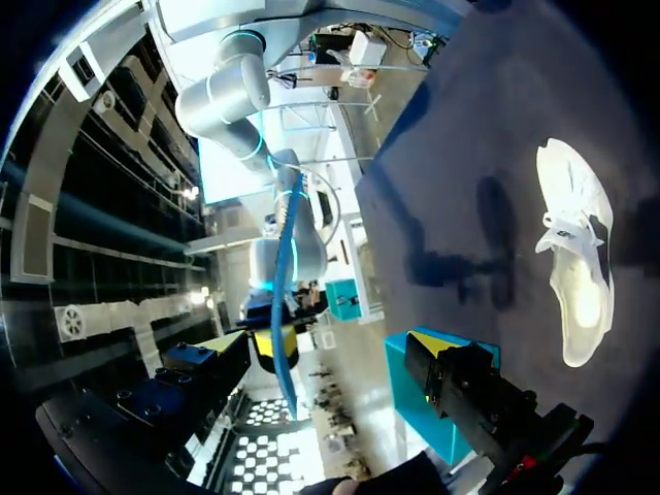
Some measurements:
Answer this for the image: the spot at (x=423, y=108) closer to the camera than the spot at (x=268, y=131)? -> yes
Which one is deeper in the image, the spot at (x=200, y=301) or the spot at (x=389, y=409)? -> the spot at (x=200, y=301)
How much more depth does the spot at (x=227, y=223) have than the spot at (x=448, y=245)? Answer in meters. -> approximately 5.82 metres
